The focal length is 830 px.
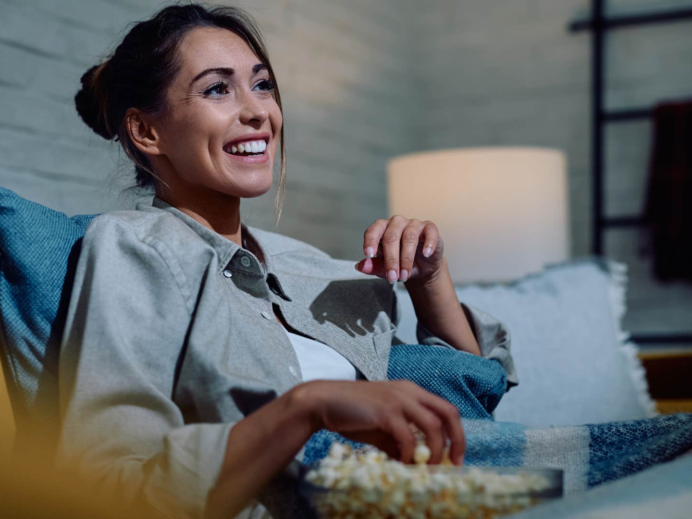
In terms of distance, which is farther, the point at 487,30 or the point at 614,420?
the point at 487,30

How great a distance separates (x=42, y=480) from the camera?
0.67m

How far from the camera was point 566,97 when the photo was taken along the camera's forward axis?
324cm

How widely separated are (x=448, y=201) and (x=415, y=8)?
4.88 ft

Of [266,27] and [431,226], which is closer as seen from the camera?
[431,226]

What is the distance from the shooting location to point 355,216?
301 cm

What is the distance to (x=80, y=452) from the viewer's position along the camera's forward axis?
0.77m

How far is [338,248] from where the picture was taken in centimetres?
287

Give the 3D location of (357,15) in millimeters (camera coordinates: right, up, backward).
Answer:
(41, 897, -3071)

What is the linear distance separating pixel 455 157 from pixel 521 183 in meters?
0.19

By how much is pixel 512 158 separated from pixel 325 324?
1.31 metres

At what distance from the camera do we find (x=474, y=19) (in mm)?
3396

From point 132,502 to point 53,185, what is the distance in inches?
44.7

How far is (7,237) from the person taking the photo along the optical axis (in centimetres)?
89

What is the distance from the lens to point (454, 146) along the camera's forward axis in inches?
135

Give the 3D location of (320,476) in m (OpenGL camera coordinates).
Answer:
(-0.02, -0.15, -0.57)

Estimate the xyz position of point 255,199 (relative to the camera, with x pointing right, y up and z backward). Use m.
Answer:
(-0.25, 0.17, -2.32)

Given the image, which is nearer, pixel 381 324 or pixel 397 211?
pixel 381 324

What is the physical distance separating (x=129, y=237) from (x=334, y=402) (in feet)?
1.08

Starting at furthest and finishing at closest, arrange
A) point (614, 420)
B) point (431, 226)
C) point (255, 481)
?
point (614, 420)
point (431, 226)
point (255, 481)

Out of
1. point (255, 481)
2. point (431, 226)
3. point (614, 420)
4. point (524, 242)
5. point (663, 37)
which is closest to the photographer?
point (255, 481)

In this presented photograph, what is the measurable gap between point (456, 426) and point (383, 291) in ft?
2.02

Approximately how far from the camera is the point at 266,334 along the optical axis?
0.95 m
